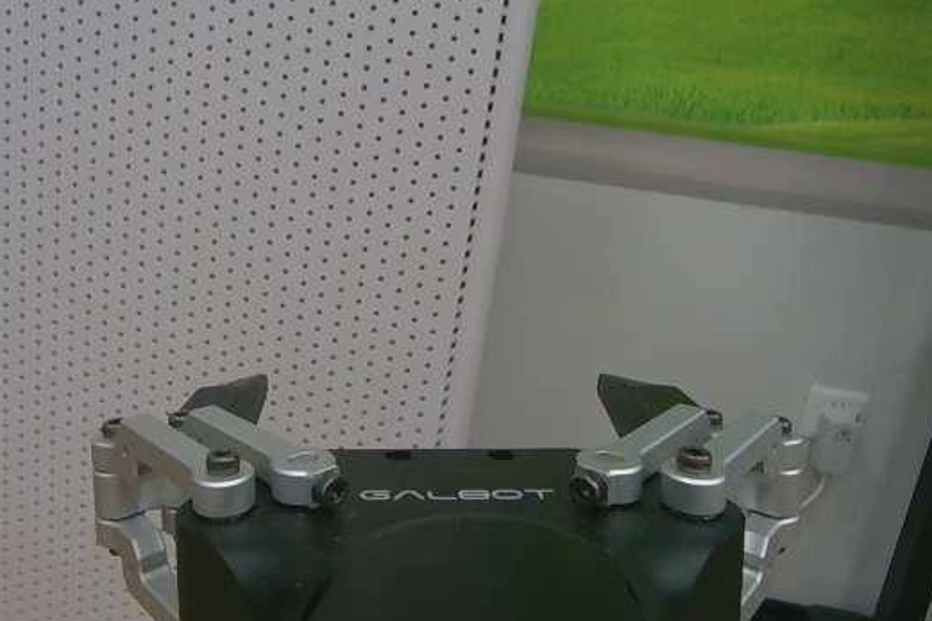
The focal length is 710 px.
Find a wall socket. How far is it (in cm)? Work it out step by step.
Location: (834, 417)
Edge pixels: (818, 470), (842, 389)
Size in pixels = √((842 − 818)² + (470 − 389)²) = 84 px
Actual size ≈ 12.5 cm
Depth = focal length × actual size ÷ size in pixels = 710 × 12.5 ÷ 84 = 105.7 cm
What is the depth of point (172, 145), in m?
0.62
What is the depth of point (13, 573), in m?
0.74
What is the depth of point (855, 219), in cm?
100.0
